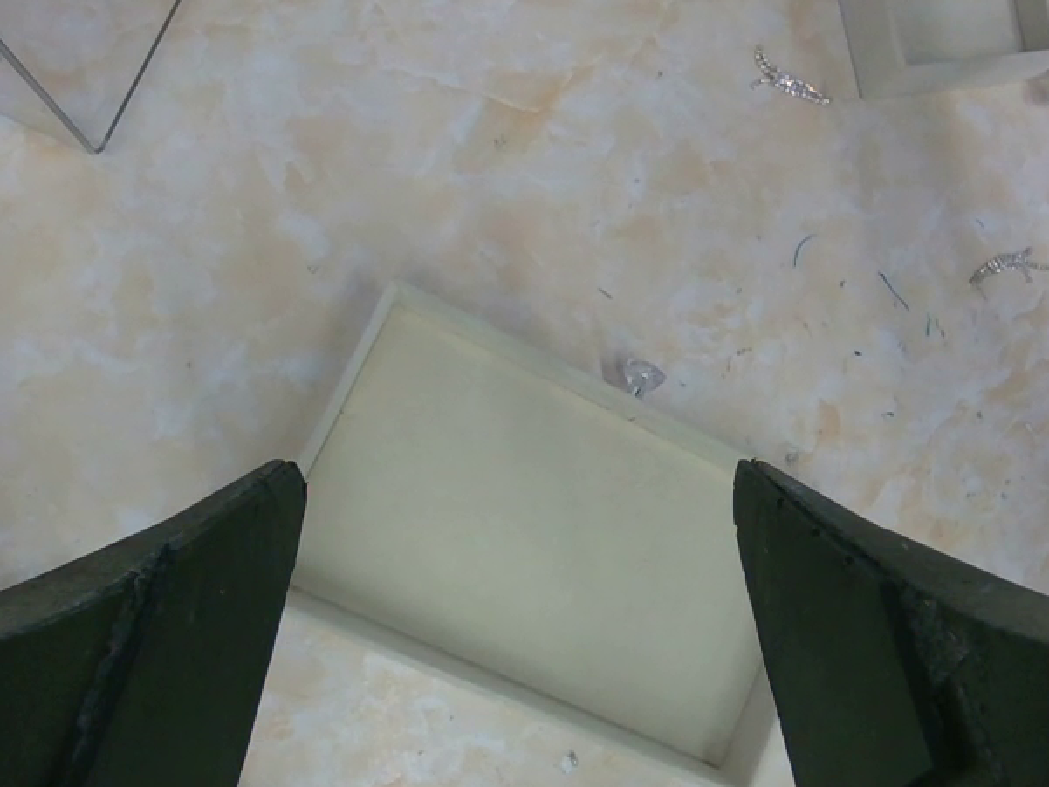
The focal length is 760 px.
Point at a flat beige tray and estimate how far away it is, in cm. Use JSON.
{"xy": [533, 561], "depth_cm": 32.5}
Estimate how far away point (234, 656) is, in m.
0.11
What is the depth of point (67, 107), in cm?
30.0
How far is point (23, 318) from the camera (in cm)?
29.2
